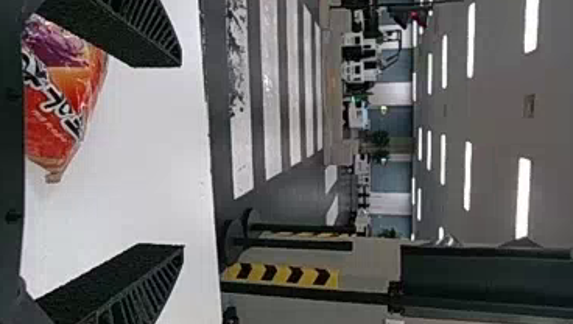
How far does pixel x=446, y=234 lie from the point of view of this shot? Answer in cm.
780.1
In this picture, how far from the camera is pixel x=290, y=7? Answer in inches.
160.4
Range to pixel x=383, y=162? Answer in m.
11.692
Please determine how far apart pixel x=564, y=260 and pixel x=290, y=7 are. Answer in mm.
3739
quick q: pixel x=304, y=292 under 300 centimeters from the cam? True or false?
True.
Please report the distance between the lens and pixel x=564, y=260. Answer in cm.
135.9
